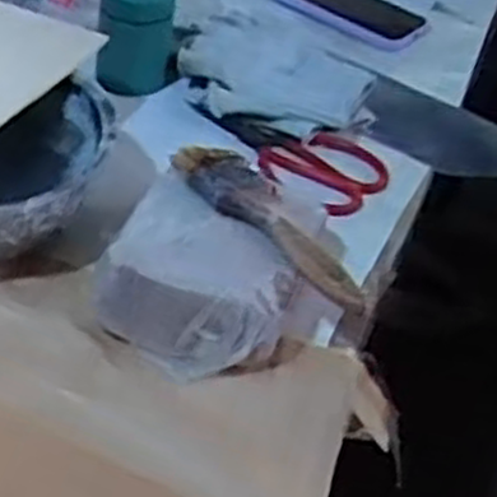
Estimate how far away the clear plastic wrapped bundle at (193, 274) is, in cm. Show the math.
Edges: (115, 236), (274, 350)
Real size ≈ 12.2 cm
Size in pixels = √((274 − 115)² + (350 − 236)²) = 196 px
Focal length ≈ 1020 px
Depth = focal length × real size ÷ size in pixels = 1020 × 12.2 ÷ 196 = 63.5 cm
